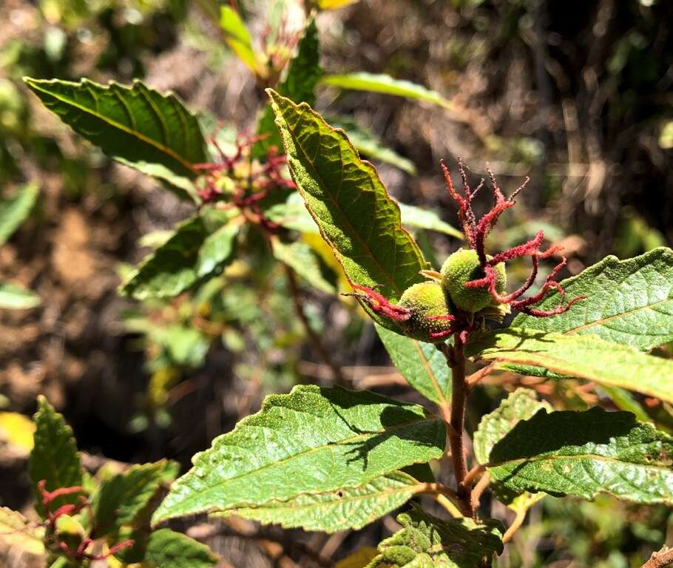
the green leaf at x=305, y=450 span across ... 1.4 cm
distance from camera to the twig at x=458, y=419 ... 12.4 cm
